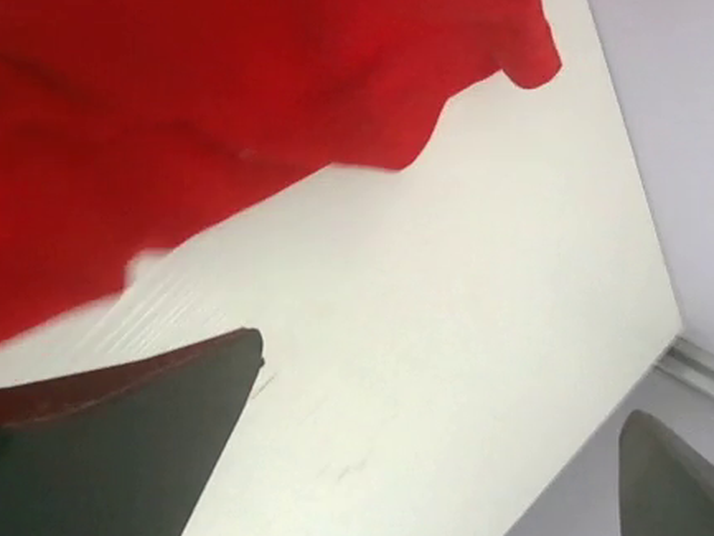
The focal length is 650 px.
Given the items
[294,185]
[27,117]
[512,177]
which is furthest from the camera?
[512,177]

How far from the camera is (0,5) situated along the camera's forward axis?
193 mm

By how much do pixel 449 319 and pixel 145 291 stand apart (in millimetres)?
177

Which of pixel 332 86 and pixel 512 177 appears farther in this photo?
pixel 512 177

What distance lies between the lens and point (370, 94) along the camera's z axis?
0.898ft

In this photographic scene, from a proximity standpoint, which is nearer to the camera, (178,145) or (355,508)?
(178,145)

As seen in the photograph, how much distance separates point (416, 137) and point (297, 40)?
7.9 centimetres

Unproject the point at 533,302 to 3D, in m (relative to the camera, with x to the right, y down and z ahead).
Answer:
(0.117, 0.023, 0.416)

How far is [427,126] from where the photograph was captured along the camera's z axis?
0.305 m

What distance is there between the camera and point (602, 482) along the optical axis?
49.1 centimetres

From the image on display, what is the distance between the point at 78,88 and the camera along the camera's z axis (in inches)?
8.28

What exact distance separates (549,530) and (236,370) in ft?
1.467

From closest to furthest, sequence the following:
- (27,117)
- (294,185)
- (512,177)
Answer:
(27,117) < (294,185) < (512,177)

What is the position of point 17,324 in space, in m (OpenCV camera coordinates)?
(-0.112, 0.019, 0.222)

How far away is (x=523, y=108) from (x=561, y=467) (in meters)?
0.308

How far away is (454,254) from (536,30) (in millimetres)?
124

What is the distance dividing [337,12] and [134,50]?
0.077 m

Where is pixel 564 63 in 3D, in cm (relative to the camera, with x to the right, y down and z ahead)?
(11.6, -11.4, 35.0)

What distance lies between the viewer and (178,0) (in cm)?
22.1

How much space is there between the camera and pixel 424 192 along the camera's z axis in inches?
12.62

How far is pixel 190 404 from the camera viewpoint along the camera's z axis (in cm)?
11.3

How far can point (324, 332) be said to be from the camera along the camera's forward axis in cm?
30.7

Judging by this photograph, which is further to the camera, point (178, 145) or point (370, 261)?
point (370, 261)
